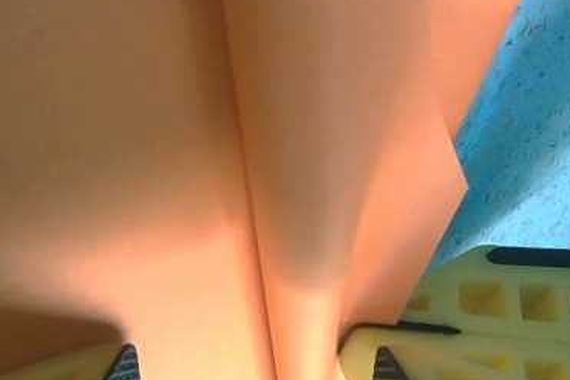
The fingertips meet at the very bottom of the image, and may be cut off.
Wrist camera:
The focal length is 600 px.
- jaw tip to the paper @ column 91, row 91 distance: 2.1 inches
